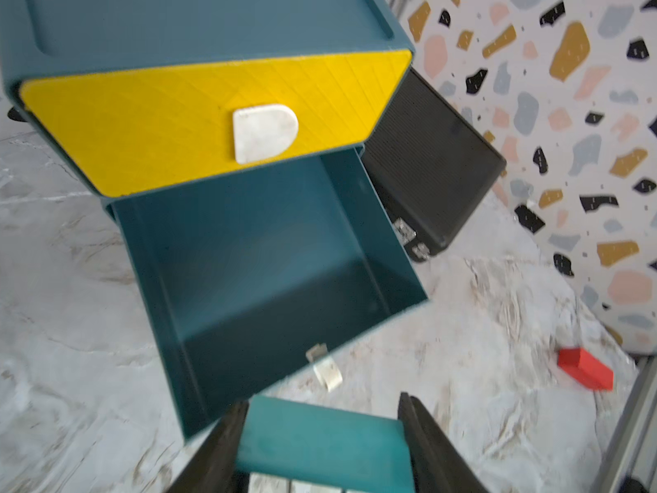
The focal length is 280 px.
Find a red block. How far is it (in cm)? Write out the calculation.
Position in the image: (586, 369)
Edge pixels: (577, 381), (595, 357)
Size in the image = sqrt((595 - 577)**2 + (381 - 357)**2) = 30 px
Physical size ~ 3.9 cm
Distance from the camera = focal length * physical size / size in the image = 280 * 3.9 / 30 = 36.4 cm
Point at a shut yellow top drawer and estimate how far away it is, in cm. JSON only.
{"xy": [191, 119], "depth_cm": 13.2}
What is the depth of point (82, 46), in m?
0.103
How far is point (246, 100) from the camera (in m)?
0.136
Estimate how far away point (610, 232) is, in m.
0.433
